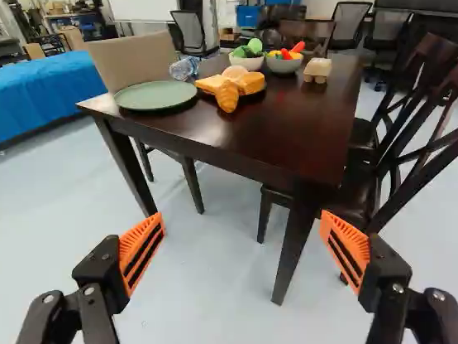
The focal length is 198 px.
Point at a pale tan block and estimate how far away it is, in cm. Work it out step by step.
Position in the image: (317, 70)
Opposite edges: (303, 70), (330, 72)
Size in the image = sqrt((330 - 303)^2 + (72 - 70)^2) = 27 px
Actual size: about 9.4 cm
Distance = focal length * actual size / size in the image = 198 * 9.4 / 27 = 68.9 cm
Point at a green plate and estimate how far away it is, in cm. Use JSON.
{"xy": [156, 95], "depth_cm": 64.8}
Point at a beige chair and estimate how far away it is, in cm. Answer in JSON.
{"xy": [134, 58], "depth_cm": 104.8}
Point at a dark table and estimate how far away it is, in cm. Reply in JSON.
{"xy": [300, 133], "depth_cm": 46.6}
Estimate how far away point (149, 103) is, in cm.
59.9
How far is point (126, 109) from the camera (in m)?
0.571
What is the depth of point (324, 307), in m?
0.811
